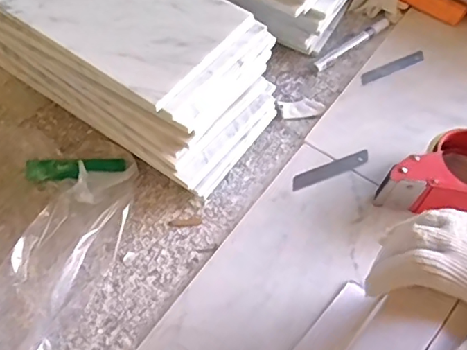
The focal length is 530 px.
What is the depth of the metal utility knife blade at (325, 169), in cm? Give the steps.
Edge pixels: (292, 184), (368, 156)
True span parallel to the image plane: about 9.3 cm
Span in the image = sqrt((368 - 292)^2 + (184 - 156)^2) = 81 px
Depth = focal length * true span / span in the image = 530 * 9.3 / 81 = 60.9 cm
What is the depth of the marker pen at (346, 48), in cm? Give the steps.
Edge pixels: (314, 68), (388, 19)
True span parallel to the image plane: about 12.1 cm
Span in the image = sqrt((388 - 314)^2 + (68 - 19)^2) = 89 px
Depth = focal length * true span / span in the image = 530 * 12.1 / 89 = 72.1 cm
